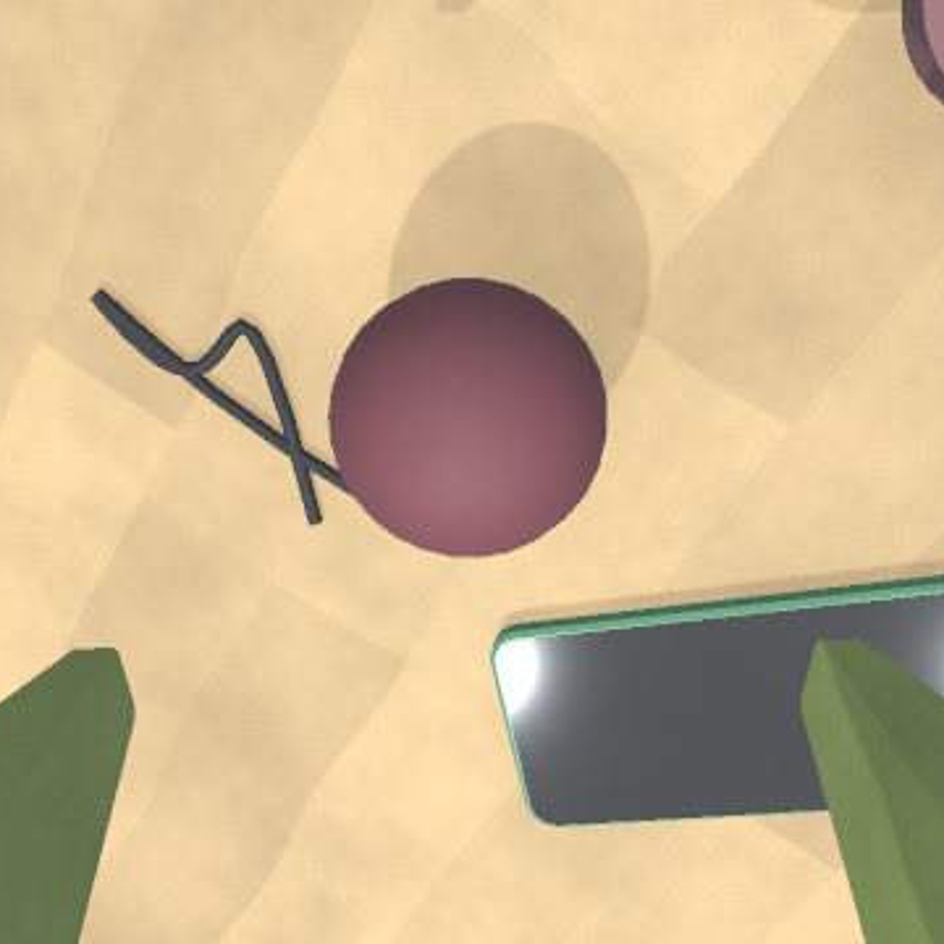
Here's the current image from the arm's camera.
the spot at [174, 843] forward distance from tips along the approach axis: 10.7 cm
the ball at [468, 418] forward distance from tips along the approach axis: 6.9 cm
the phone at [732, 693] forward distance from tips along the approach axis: 8.6 cm
